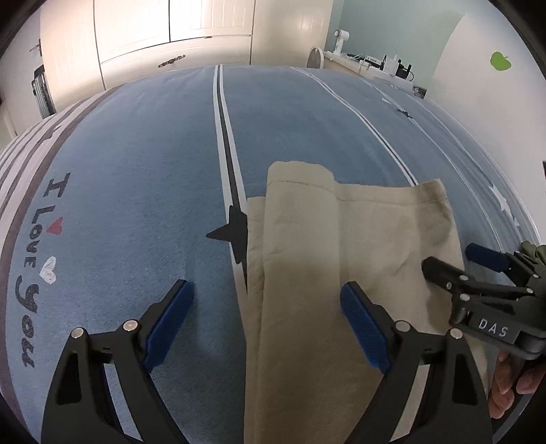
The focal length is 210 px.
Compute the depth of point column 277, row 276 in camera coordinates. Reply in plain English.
Looking through the camera, point column 277, row 276 is about 0.096 metres away.
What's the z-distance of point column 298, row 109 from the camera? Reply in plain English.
The camera is separated from point column 298, row 109 by 0.230 metres.
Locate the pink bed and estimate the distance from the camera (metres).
I can't tell, because I don't see any pink bed.
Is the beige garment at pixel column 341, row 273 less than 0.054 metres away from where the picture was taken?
No.
